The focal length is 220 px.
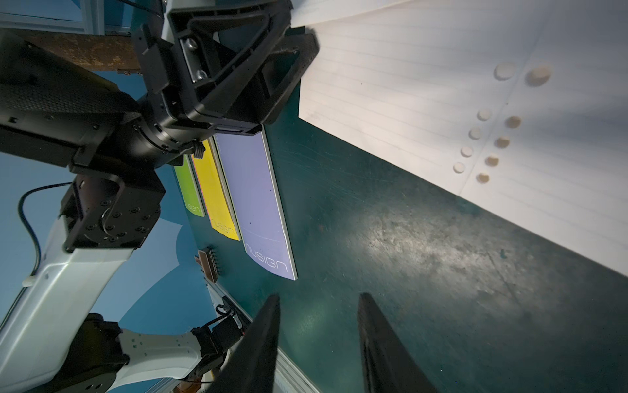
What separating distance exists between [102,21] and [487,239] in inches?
29.81

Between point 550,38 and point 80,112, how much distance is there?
0.897ft

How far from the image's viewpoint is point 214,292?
0.712m

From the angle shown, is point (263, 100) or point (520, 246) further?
point (263, 100)

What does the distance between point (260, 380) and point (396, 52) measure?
161 millimetres

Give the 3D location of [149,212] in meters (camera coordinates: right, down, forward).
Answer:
(-0.157, 0.020, 0.210)

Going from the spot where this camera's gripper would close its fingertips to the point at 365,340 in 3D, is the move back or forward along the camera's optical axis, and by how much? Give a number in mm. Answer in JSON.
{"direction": "back", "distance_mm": 20}

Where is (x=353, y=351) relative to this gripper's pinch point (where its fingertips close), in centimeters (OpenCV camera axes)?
(4.6, 12.4, 16.0)

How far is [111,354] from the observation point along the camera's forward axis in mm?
346

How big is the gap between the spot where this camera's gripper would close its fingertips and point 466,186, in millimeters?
105

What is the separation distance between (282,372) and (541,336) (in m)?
0.469

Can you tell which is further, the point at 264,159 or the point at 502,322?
the point at 264,159

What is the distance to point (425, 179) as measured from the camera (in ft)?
0.467

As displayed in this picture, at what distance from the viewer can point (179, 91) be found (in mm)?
138

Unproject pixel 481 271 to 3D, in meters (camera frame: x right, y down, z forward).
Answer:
(0.103, 0.047, 0.134)

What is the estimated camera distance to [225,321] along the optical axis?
57.1cm

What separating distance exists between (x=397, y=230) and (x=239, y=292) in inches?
18.19

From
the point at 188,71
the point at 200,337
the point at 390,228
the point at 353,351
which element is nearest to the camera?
the point at 188,71

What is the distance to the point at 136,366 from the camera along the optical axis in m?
0.384

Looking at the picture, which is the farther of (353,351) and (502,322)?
(353,351)

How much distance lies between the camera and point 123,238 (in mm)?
212

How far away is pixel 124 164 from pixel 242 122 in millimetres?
114

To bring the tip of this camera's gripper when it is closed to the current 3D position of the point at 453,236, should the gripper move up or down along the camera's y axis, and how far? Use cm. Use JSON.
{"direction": "up", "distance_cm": 2.2}

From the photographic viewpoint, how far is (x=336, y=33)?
15.7 cm

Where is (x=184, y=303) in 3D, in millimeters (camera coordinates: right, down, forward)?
(-459, 380, 784)

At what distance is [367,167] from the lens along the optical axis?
172 millimetres

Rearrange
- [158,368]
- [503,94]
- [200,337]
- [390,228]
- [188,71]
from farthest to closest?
[200,337]
[158,368]
[390,228]
[188,71]
[503,94]
